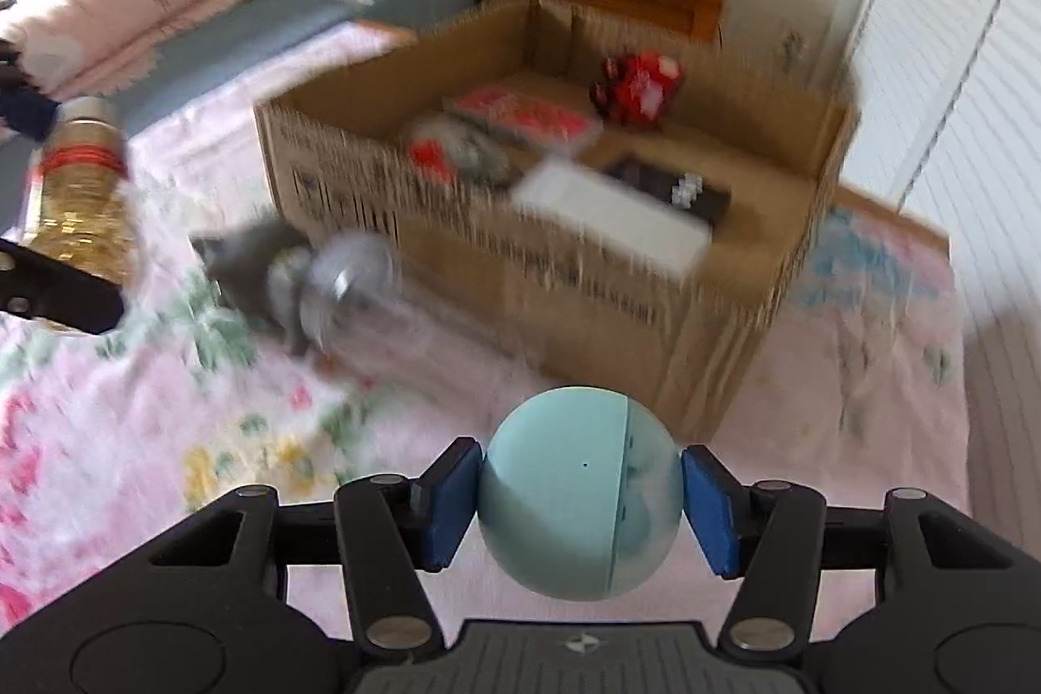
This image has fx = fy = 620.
Input: Were the pale blue-green ball and the grey toy animal swapped, would the camera then see the pale blue-green ball to the left or right of the grey toy animal?
Output: left
Input: Is it true or false that the grey toy animal lies on the side of the pale blue-green ball opposite the right?
Output: true
Input: In a depth map where nearer surfaces are rendered brighter, which of the pale blue-green ball or the grey toy animal would appear brighter?
Output: the pale blue-green ball
Input: Subtracting the camera distance of the pale blue-green ball from that of the grey toy animal, is the result negative or positive?
Output: positive
